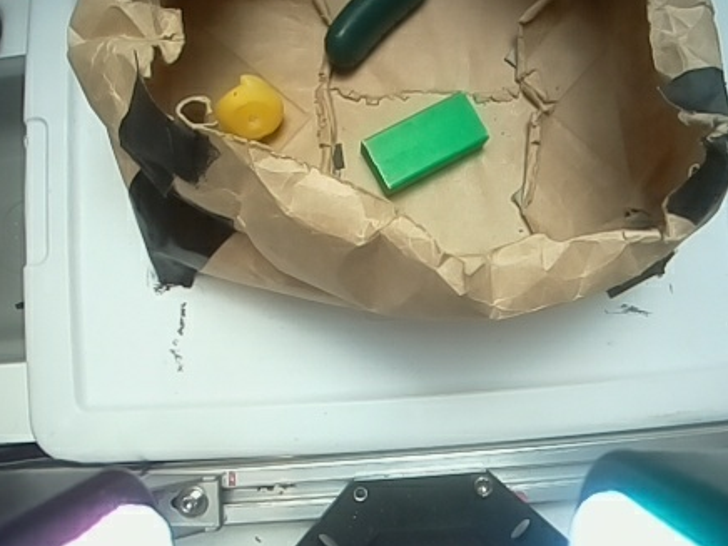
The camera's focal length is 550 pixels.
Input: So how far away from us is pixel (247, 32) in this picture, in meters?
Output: ~0.304 meters
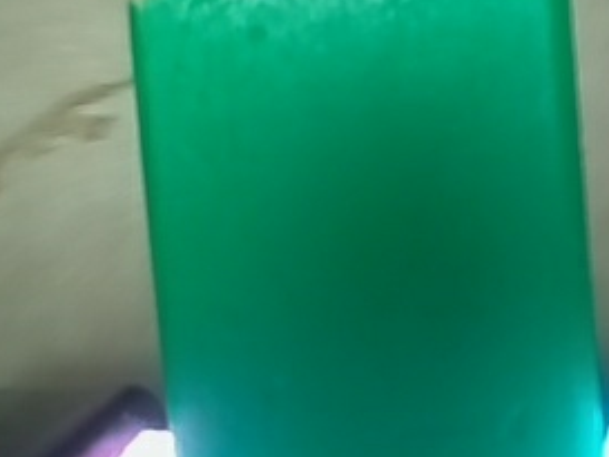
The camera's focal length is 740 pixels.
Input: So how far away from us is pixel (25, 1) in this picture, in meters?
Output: ~0.089 meters
